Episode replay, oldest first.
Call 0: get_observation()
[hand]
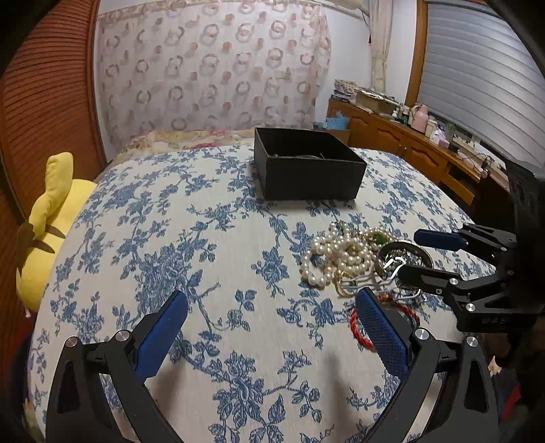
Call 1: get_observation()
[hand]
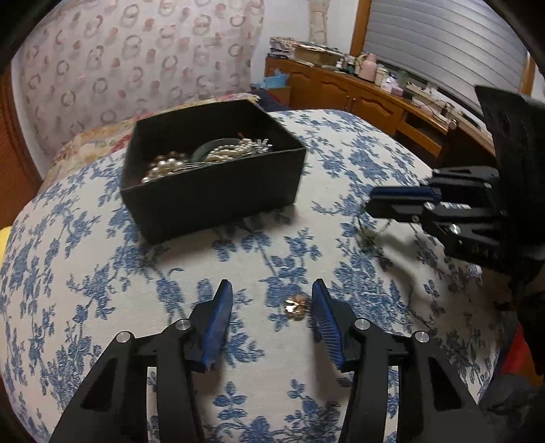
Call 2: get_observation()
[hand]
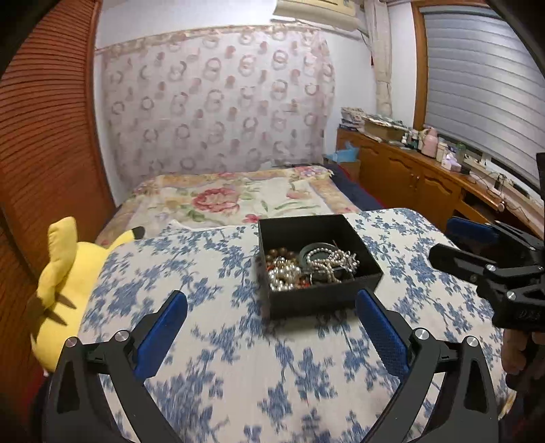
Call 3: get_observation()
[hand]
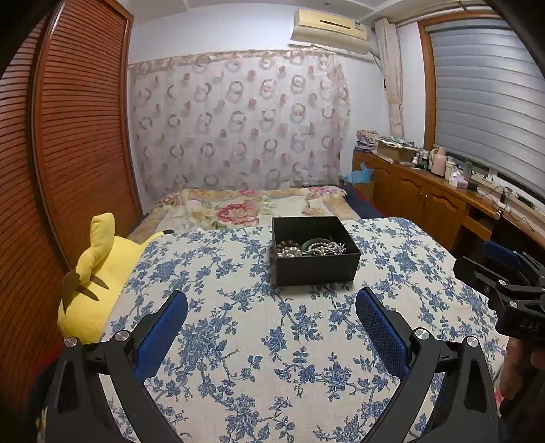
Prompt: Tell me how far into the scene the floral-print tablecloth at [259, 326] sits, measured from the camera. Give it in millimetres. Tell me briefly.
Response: 253 mm, roughly.

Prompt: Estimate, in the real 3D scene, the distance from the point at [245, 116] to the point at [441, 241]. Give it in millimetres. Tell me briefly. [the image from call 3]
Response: Looks like 2045 mm.

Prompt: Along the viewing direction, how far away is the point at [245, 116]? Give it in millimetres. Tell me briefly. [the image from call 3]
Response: It's 1858 mm away.

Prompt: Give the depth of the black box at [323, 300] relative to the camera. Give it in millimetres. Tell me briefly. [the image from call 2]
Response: Looks like 211 mm.

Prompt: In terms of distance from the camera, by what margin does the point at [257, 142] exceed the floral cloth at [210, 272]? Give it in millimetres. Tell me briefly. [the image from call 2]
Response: My estimate is 1666 mm.

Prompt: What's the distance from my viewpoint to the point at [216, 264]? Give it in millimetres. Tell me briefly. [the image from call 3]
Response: 367 mm or so.

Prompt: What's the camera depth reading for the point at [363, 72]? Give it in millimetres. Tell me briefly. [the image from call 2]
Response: Close to 1686 mm.

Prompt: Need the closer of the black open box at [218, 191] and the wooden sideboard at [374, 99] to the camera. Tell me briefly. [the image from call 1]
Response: The black open box is closer.

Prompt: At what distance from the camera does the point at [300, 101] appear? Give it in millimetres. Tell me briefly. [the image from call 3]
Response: About 1844 mm from the camera.

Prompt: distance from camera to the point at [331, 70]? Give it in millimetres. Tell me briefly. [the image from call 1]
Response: That's 1232 mm.

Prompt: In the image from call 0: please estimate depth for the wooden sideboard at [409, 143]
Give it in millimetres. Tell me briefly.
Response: 1196 mm.

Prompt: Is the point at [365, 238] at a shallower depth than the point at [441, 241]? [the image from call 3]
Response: yep

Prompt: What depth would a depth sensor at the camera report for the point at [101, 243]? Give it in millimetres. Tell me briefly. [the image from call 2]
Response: It's about 660 mm away.

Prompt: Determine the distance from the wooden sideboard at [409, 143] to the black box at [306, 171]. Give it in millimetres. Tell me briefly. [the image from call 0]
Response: I get 1481 mm.

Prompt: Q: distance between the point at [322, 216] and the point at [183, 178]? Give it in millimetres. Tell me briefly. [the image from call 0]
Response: Roughly 201 mm in a straight line.

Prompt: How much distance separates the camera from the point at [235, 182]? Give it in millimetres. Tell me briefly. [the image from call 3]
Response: Close to 2164 mm.

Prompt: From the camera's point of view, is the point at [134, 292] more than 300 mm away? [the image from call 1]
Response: nope

